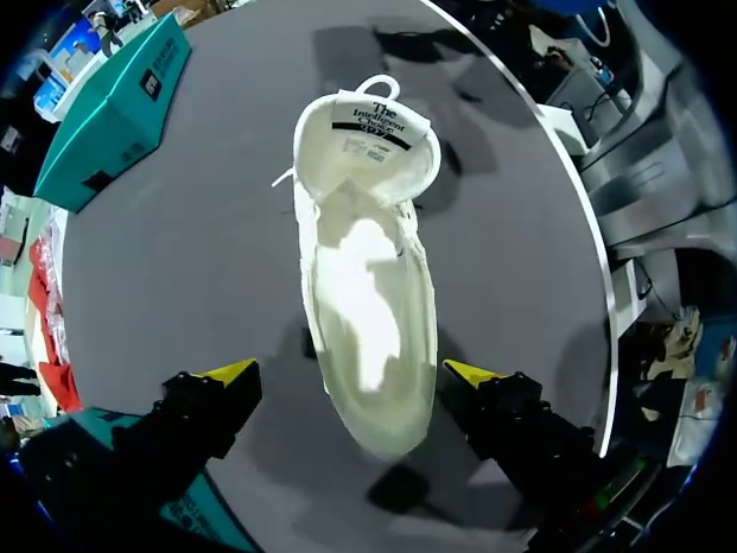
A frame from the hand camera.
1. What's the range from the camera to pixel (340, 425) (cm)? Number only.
21.9
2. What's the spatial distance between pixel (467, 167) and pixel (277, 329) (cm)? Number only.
27.5
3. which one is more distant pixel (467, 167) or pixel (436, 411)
pixel (467, 167)
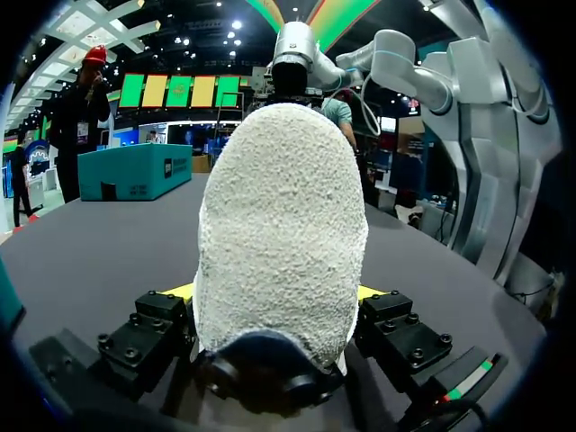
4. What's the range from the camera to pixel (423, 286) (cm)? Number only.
16.4
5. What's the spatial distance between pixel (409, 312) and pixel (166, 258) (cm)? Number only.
22.2
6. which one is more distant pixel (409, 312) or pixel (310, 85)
pixel (310, 85)
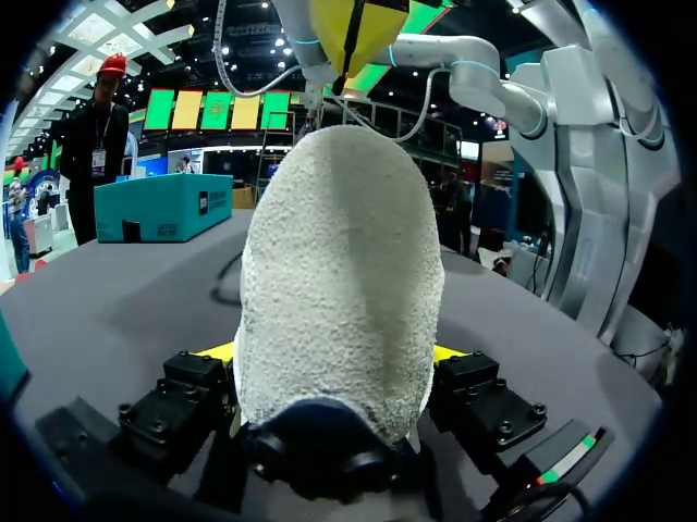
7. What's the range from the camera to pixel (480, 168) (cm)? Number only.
354.8
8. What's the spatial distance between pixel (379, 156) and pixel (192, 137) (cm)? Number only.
601.1
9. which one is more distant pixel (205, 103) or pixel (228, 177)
pixel (205, 103)
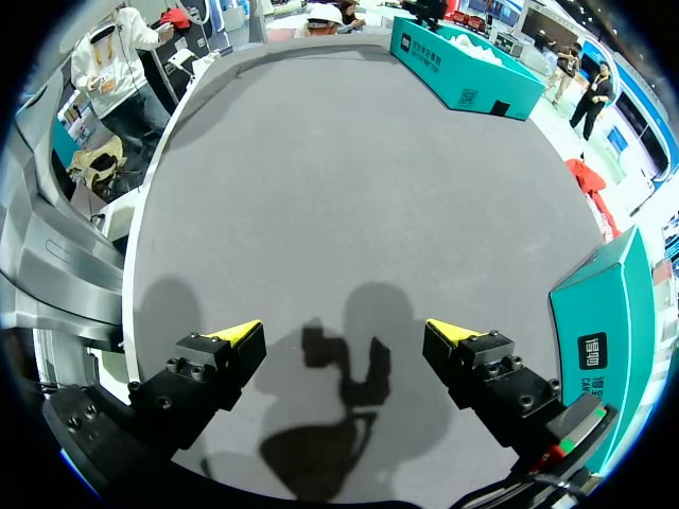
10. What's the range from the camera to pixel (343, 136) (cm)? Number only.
32.7
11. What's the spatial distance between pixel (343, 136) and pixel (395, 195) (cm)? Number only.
13.4
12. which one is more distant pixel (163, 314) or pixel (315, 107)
pixel (315, 107)
